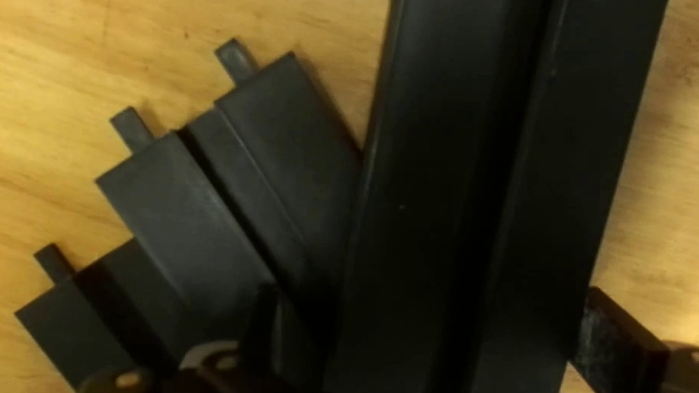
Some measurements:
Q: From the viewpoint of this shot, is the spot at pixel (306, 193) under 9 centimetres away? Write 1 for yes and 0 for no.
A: 0
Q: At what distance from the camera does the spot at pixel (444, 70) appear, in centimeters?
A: 14.3
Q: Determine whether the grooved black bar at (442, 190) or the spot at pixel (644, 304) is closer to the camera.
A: grooved black bar at (442, 190)
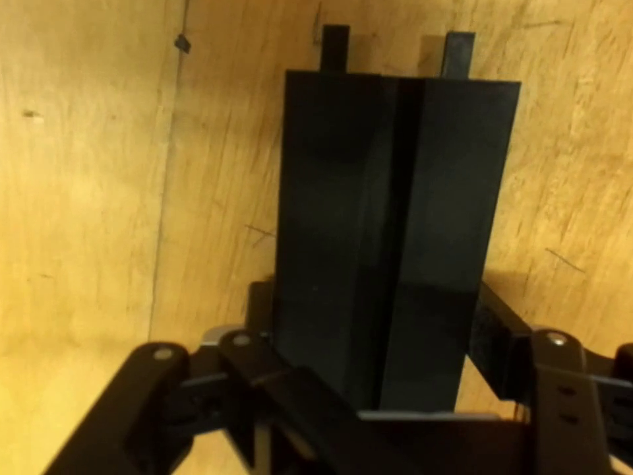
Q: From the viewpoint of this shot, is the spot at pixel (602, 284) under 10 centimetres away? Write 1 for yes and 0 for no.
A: 0
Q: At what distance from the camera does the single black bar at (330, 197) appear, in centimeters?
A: 13.4
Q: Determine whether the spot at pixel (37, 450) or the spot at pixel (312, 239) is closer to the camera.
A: spot at pixel (312, 239)
